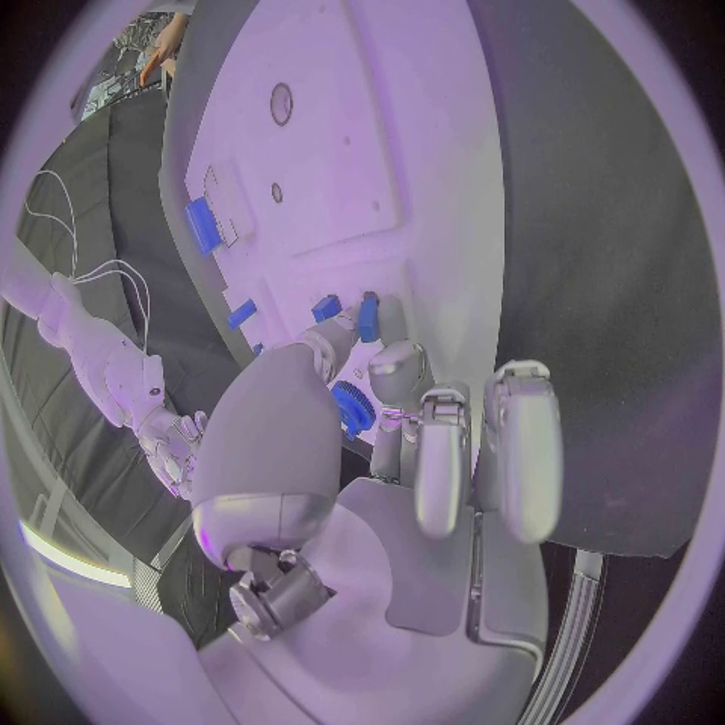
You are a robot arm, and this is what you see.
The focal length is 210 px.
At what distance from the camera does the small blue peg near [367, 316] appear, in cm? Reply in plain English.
The distance from the camera to the small blue peg near [367, 316] is 11.8 cm.
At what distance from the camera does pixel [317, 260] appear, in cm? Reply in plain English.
The distance from the camera to pixel [317, 260] is 14.5 cm.
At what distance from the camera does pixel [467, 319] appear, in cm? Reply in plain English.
The distance from the camera to pixel [467, 319] is 10.4 cm.
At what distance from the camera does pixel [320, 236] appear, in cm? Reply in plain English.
The distance from the camera to pixel [320, 236] is 12.1 cm.
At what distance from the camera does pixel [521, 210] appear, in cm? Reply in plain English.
The distance from the camera to pixel [521, 210] is 6.5 cm.
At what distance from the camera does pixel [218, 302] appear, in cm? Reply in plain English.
The distance from the camera to pixel [218, 302] is 42.4 cm.
